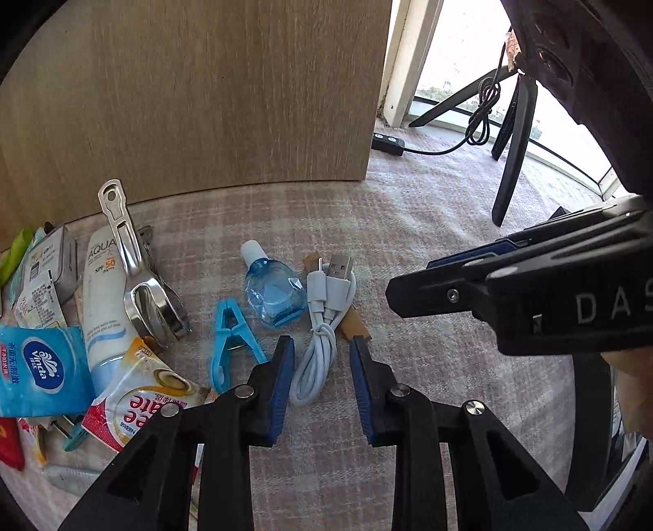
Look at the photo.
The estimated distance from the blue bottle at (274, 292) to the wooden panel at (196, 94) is 14.1 cm.
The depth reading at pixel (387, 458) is 10.6 cm.
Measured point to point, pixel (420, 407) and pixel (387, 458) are 6.9 cm apart.
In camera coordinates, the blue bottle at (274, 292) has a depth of 13.1 cm.
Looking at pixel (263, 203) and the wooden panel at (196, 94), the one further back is pixel (263, 203).
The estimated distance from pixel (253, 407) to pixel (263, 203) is 14.5 cm.
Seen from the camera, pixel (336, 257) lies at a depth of 13.9 cm.
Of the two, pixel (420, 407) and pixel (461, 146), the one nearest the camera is pixel (420, 407).
